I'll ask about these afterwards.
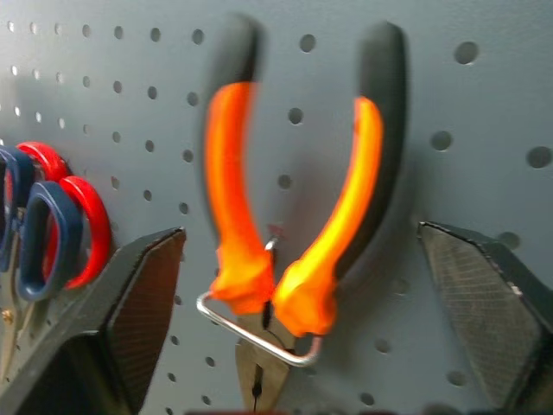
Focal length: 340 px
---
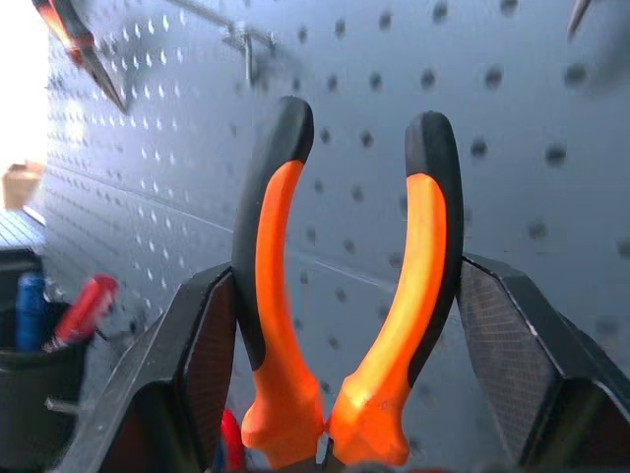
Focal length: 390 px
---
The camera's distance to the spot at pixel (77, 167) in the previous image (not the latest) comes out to 19.2 cm.
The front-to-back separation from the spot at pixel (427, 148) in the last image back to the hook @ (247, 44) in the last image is 11.8 cm.
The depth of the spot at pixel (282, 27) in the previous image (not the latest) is 12.1 cm.
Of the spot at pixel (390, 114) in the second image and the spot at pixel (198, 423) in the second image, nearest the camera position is the spot at pixel (198, 423) in the second image.
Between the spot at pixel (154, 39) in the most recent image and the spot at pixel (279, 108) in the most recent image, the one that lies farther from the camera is the spot at pixel (154, 39) in the most recent image.
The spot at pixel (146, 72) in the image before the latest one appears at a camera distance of 15.4 cm.
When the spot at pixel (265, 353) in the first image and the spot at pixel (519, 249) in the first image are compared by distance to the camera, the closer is the spot at pixel (519, 249) in the first image.
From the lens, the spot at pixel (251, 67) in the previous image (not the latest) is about 9.7 cm away.
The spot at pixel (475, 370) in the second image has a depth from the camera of 8.4 cm.
